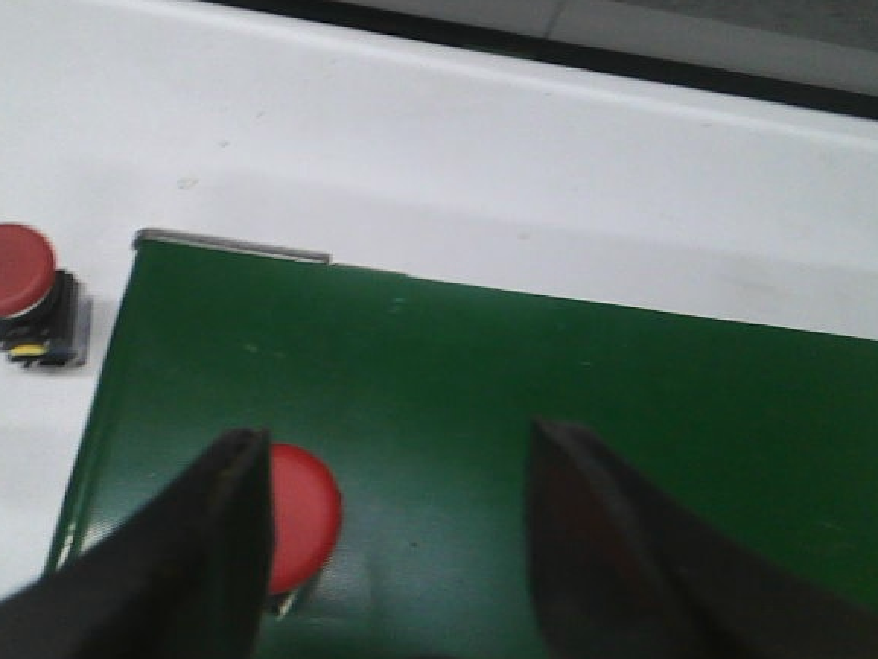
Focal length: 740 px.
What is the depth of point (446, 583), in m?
0.264
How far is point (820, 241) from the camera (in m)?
0.415
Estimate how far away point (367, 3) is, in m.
0.431
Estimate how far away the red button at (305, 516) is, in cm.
21.1
